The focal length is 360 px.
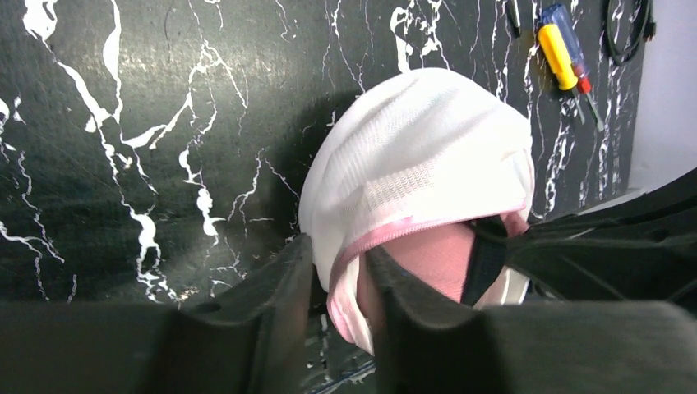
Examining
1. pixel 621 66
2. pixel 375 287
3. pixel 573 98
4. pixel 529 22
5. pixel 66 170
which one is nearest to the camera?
pixel 375 287

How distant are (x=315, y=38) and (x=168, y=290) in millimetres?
180

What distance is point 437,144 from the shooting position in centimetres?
17.6

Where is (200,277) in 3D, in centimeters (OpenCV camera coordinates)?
(-8.4, 4.6, 21.2)

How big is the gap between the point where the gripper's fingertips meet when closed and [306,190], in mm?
74

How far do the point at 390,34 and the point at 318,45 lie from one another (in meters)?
0.066

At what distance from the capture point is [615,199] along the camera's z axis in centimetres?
58.0

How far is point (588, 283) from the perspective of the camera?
0.200 m

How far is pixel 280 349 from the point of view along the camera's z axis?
7.3 centimetres

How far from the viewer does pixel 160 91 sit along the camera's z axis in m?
0.185

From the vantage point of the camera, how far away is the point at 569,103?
440 millimetres

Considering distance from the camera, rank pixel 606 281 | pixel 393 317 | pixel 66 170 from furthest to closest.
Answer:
pixel 606 281
pixel 66 170
pixel 393 317

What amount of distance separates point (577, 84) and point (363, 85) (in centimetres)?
31.7

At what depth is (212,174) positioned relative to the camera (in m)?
0.207

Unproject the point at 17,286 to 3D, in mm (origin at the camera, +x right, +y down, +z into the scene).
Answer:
(-151, 40, 164)

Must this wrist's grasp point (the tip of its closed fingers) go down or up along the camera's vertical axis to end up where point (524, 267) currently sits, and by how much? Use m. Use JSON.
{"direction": "down", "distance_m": 0.023}

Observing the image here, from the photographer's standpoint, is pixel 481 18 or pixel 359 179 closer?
pixel 359 179

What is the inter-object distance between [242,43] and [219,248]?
0.400 ft

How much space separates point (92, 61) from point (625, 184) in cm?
74.3

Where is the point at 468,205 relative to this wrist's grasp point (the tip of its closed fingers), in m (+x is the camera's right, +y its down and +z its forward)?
(0.060, -0.015, 0.013)

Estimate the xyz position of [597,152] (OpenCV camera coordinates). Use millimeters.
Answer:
(371, -70, 511)

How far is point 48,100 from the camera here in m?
0.160

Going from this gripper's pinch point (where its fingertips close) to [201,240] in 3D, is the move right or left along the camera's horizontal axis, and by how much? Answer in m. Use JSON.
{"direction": "left", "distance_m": 0.080}

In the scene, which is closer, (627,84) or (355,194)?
(355,194)

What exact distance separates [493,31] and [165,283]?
349 millimetres

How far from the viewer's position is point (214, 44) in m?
0.197

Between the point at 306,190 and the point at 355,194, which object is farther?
the point at 306,190
